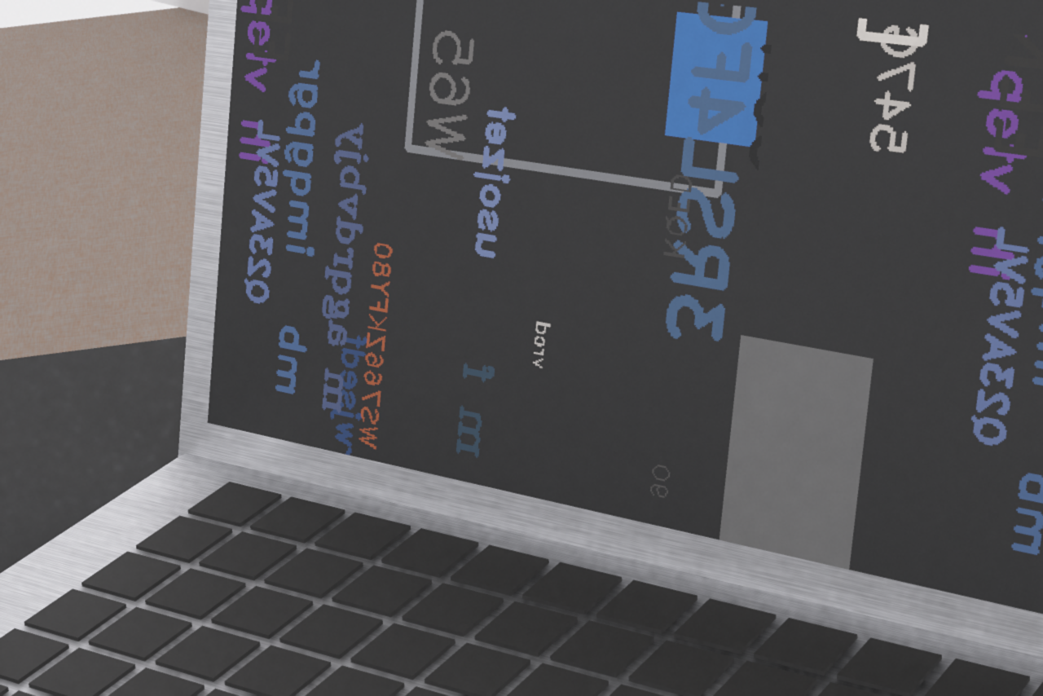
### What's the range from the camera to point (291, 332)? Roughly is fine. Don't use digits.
sixty centimetres

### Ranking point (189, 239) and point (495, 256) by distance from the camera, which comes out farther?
point (189, 239)

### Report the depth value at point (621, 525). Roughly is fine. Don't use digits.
fifty-five centimetres

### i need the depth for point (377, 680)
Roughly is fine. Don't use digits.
fifty-one centimetres

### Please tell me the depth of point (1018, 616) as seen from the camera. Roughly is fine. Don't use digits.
fifty centimetres

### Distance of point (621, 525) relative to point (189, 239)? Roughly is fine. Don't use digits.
two hundred eighty-five centimetres

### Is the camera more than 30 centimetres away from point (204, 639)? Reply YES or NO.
YES

